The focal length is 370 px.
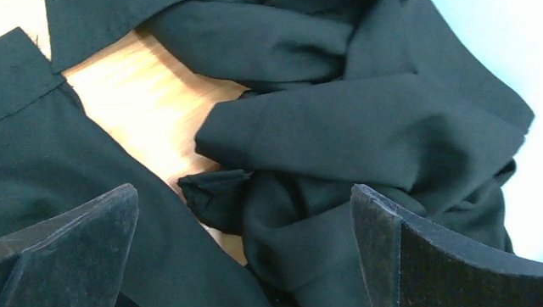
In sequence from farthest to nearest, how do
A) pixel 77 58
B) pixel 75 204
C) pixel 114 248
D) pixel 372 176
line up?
pixel 77 58, pixel 372 176, pixel 75 204, pixel 114 248

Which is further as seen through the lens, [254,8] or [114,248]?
[254,8]

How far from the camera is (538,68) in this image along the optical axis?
260 millimetres

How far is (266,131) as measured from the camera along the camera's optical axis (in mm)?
180

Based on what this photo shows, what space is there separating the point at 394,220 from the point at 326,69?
0.124 metres

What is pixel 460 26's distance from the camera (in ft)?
0.915

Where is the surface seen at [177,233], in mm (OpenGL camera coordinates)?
(-44, -38, -170)

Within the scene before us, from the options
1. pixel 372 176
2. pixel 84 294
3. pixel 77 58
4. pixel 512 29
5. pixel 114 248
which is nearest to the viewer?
pixel 84 294

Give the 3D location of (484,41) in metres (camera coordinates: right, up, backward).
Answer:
(0.157, 0.083, -0.273)

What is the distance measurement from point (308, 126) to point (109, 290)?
10.9 cm

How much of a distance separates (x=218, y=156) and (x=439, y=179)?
4.50 inches

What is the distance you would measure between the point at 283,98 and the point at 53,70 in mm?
137

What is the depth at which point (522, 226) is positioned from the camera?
29.5 centimetres

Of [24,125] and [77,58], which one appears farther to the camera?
[77,58]

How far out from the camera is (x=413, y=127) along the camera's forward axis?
0.176 metres

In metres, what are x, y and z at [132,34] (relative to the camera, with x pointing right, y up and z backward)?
(-0.091, 0.079, -0.235)

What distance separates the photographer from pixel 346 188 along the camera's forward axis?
185 mm

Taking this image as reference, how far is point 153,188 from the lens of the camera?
0.593 ft

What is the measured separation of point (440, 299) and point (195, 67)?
7.03 inches

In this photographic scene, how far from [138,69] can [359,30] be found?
138 millimetres

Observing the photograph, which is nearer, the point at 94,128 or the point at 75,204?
the point at 75,204

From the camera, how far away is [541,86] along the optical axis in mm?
264

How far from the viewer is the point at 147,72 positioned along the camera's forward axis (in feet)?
0.755
